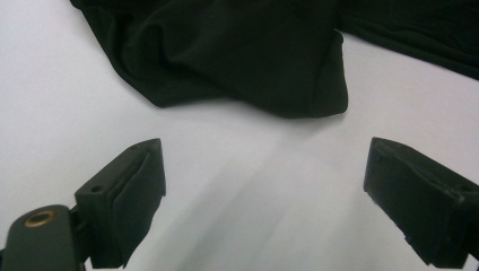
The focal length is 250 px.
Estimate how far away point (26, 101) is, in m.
0.17
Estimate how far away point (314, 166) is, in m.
0.15
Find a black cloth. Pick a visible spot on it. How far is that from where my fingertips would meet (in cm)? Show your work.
Where the fingertips would meet: pixel (260, 151), depth ≈ 11.4 cm
Black cloth: pixel (249, 50), depth ≈ 15.9 cm
Ahead = object depth - fingertip depth = 15.9 - 11.4 = 4.5 cm
Right of the fingertips ≈ -0.3 cm
Down from the fingertips ≈ -6.3 cm
Distance = sqrt(ahead^2 + right^2 + down^2) = sqrt(4.5^2 + (-0.3)^2 + (-6.3)^2) = 7.7 cm
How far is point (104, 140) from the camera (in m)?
0.15
